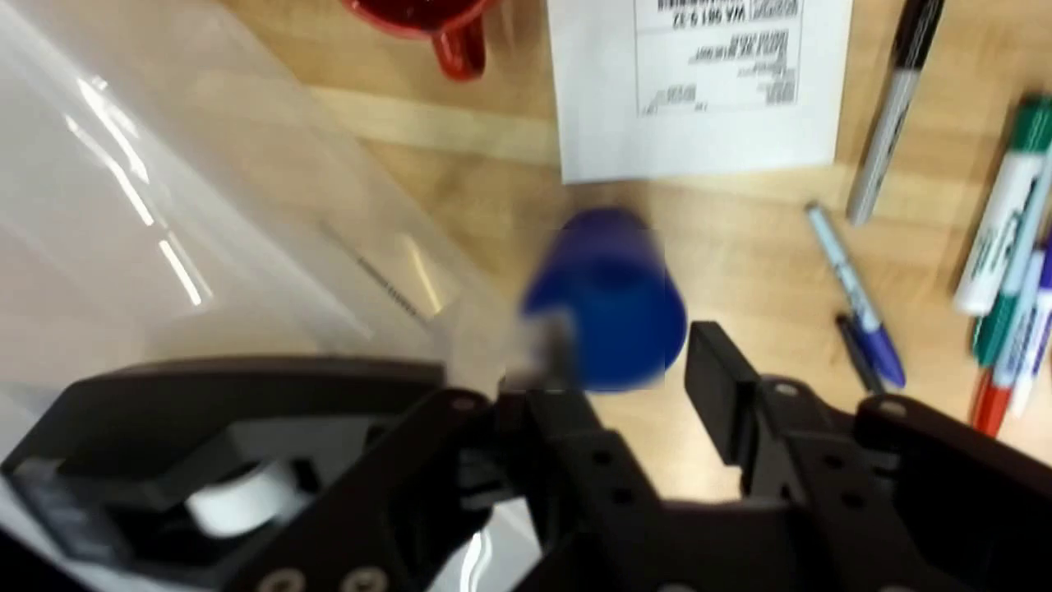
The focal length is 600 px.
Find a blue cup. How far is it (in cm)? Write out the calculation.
Location: (629, 329)
Opposite edges: (557, 236), (666, 369)
Span in the image = √((666 − 557)² + (369 − 236)²) = 172 px
Actual span ≈ 9.2 cm
Depth = focal length × actual span / span in the image = 600 × 9.2 / 172 = 32.1 cm
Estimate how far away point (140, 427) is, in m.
0.21
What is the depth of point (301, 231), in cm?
40.0
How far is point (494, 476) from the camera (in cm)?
11.7
